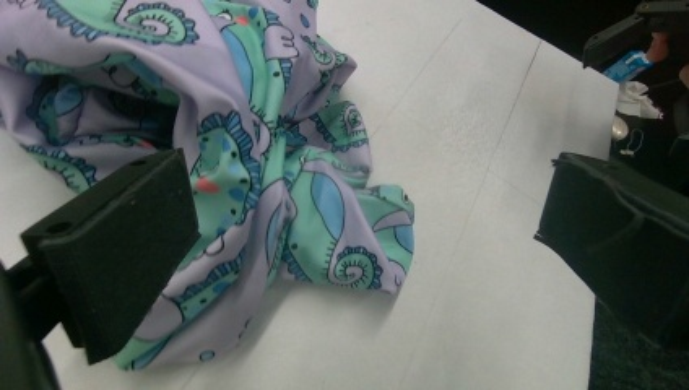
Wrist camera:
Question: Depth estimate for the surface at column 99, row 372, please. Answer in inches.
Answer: 6.1 inches or so.

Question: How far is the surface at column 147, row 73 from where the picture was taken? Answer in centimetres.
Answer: Roughly 14.1 centimetres.

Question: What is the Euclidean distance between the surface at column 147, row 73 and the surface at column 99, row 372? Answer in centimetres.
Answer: It comes to 13.1 centimetres.

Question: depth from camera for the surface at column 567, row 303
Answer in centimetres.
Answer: It's about 24.5 centimetres away.

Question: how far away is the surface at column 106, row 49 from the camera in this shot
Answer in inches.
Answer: Approximately 4.7 inches.

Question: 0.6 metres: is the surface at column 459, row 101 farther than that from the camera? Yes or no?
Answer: No

